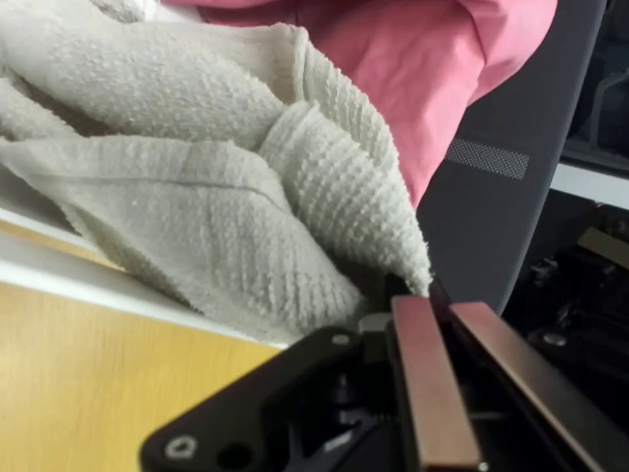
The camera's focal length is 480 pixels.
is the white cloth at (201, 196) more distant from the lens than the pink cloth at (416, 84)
no
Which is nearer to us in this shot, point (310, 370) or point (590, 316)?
point (310, 370)
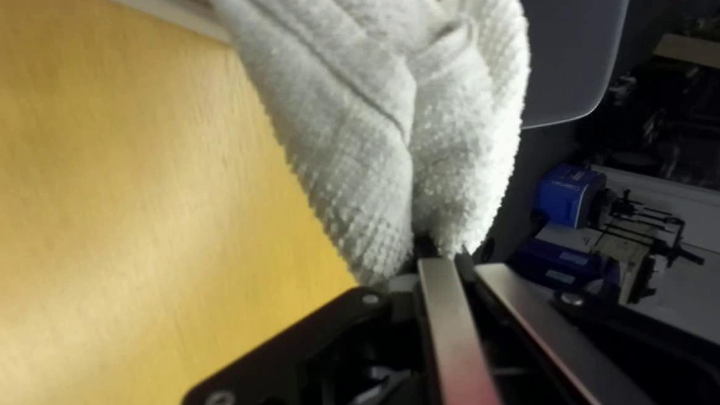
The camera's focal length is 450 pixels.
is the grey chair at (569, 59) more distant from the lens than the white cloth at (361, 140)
yes
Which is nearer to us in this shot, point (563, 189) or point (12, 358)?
point (12, 358)
